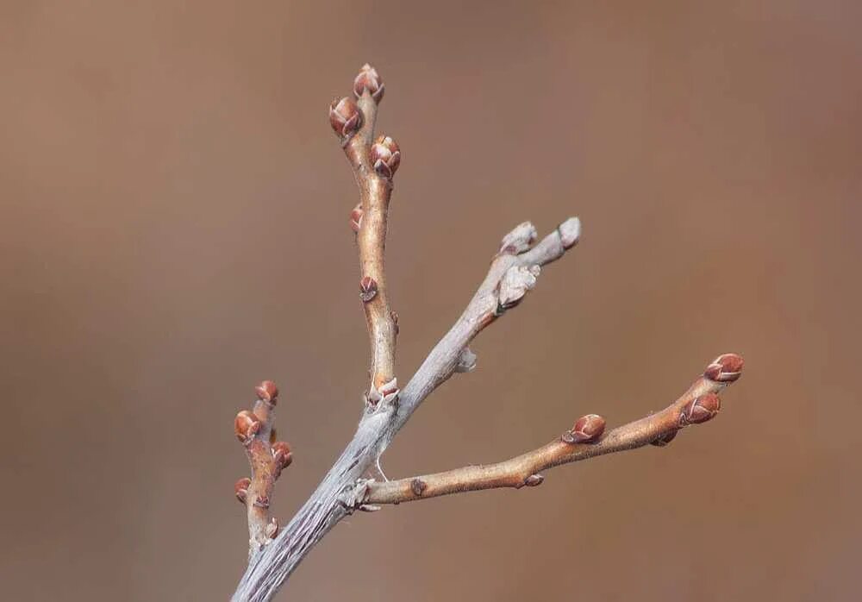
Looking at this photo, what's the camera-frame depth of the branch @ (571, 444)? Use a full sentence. The photo places the branch @ (571, 444) at a depth of 9.9 centimeters.
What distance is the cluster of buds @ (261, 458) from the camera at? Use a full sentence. The distance from the camera to the cluster of buds @ (261, 458) comes out to 10.7 centimeters.
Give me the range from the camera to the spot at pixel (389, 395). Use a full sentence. The distance between the lens and the spot at pixel (389, 395) is 10.2 centimeters.
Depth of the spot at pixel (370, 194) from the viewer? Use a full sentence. Seen from the camera, the spot at pixel (370, 194) lies at a depth of 10.4 centimeters.
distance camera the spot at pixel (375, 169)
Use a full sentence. Along the camera's viewing axis, the spot at pixel (375, 169) is 10.3 centimeters out.
